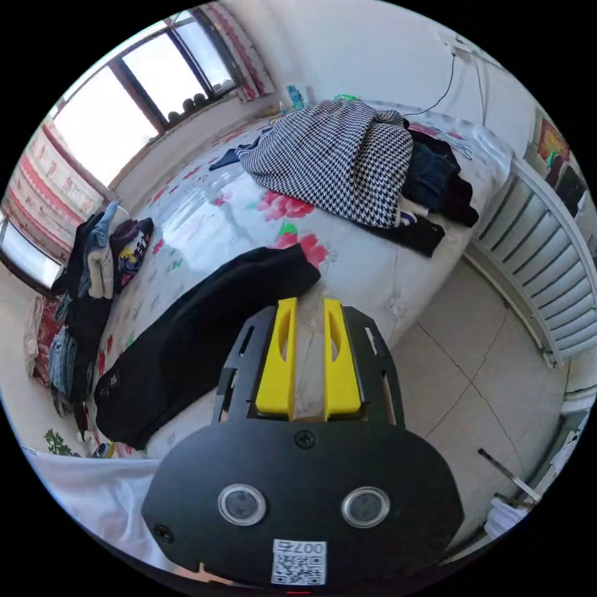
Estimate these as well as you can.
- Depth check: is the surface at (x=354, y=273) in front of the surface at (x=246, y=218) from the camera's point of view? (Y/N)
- Y
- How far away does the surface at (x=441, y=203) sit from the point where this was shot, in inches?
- Roughly 8.0 inches.
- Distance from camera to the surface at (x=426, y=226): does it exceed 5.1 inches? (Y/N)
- Y
